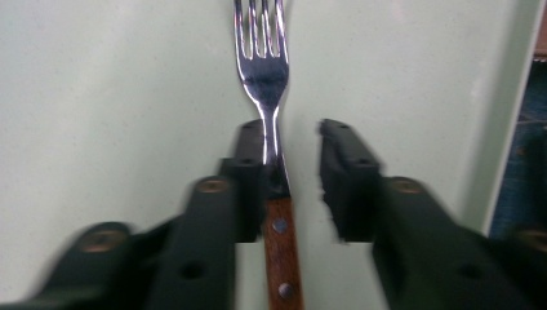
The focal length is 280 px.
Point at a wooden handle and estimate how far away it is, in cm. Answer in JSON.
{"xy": [280, 237], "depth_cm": 10.4}
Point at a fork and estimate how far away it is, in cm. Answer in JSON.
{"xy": [261, 52], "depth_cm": 13.3}
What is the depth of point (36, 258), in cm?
11.7
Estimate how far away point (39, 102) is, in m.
0.123
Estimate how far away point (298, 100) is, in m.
0.132
